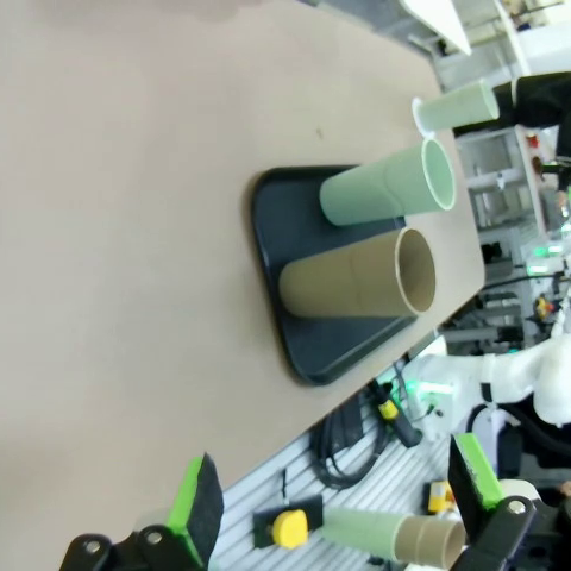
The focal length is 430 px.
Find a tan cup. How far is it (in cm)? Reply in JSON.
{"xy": [381, 276], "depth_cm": 38.5}
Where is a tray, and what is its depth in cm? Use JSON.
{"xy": [292, 226], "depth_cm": 51.5}
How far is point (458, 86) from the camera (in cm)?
343.8
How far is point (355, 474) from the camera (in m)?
0.787
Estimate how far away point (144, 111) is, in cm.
37.3
